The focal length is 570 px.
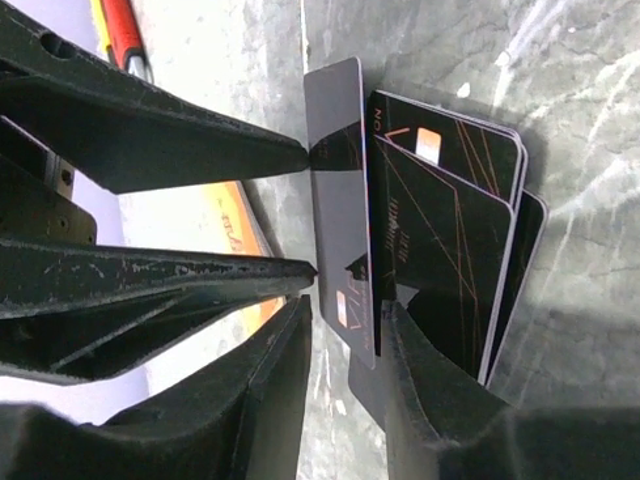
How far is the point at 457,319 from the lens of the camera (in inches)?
5.07

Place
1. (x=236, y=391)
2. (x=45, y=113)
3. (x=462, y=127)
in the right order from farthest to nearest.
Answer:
(x=45, y=113) > (x=462, y=127) > (x=236, y=391)

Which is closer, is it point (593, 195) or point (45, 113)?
point (593, 195)

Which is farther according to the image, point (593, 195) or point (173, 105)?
point (173, 105)

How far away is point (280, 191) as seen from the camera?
0.749 ft

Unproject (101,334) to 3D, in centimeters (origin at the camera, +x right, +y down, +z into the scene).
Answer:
(-6.3, 2.7, 17.0)

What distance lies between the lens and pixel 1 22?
0.501 feet

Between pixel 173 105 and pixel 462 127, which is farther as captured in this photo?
pixel 173 105

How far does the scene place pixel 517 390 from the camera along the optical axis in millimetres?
124

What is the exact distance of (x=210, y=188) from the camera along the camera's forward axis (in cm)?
29.2

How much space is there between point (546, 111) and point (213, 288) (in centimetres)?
10.6

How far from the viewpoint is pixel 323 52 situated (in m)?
0.179

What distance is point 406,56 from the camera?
0.141m

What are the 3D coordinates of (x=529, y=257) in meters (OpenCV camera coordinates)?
(0.043, 0.003, 0.113)

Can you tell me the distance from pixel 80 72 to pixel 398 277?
105 millimetres

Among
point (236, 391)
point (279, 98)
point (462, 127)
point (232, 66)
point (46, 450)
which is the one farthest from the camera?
point (232, 66)

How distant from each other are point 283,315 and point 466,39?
7.3 cm

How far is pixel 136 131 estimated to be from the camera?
0.176 m

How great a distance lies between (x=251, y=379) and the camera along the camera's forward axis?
9.0cm

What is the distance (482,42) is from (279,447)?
3.54 inches

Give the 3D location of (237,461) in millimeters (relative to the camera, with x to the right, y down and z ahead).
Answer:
(-10, 27, 70)

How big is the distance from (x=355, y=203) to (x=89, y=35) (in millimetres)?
589

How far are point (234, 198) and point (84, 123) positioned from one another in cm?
9.3
